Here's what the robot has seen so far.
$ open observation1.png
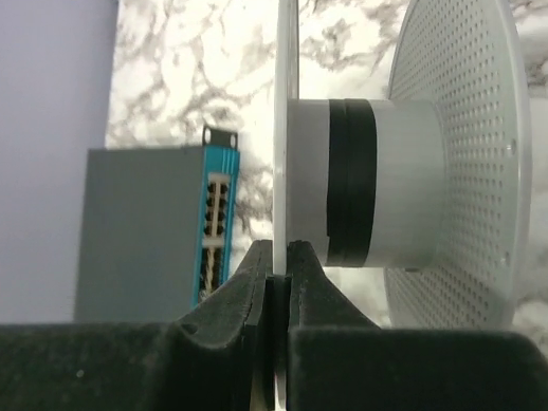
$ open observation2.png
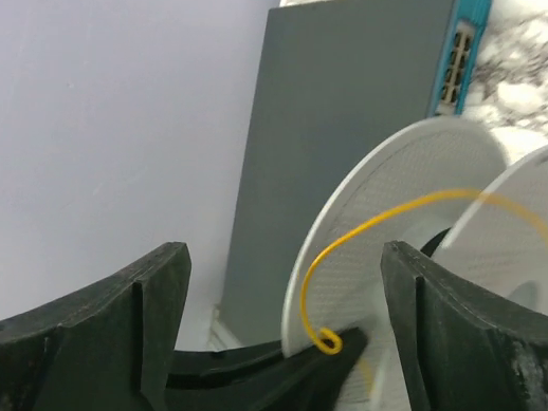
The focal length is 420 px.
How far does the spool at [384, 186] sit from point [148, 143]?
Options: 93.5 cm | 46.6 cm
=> 46.6 cm
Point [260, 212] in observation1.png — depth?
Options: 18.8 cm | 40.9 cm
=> 40.9 cm
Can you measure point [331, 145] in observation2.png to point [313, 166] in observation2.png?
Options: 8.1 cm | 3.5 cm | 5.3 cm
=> 3.5 cm
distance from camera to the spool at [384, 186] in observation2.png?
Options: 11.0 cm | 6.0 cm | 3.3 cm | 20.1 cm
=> 20.1 cm
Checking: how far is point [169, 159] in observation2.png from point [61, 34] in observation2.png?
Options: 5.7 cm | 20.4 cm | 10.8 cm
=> 20.4 cm
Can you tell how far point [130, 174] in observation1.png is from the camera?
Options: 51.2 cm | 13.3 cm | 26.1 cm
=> 51.2 cm
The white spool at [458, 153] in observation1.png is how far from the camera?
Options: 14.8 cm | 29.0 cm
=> 14.8 cm
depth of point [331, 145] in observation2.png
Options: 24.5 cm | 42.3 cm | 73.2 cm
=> 42.3 cm
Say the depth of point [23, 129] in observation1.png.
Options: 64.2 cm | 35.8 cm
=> 64.2 cm
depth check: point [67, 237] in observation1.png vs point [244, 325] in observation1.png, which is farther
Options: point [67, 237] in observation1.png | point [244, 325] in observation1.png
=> point [67, 237] in observation1.png
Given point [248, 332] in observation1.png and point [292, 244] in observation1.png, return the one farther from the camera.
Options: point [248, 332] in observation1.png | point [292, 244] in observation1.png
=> point [292, 244] in observation1.png
